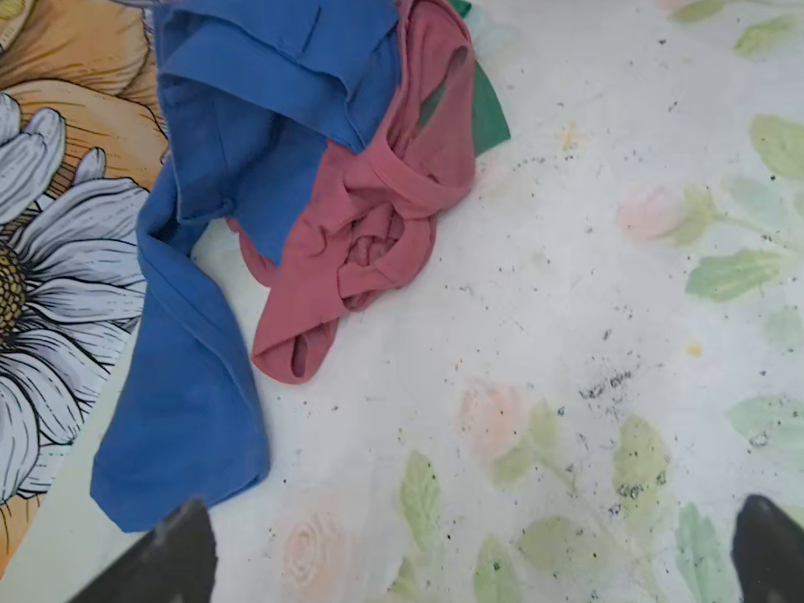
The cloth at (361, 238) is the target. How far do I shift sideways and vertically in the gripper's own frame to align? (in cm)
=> It's 8.4 cm to the left and 9.6 cm down in the gripper's frame.
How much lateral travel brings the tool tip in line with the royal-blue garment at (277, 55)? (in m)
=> Just about 0.137 m to the left.
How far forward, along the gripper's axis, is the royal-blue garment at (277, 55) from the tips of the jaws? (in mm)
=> 326 mm forward.
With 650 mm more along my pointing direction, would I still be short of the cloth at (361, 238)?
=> no
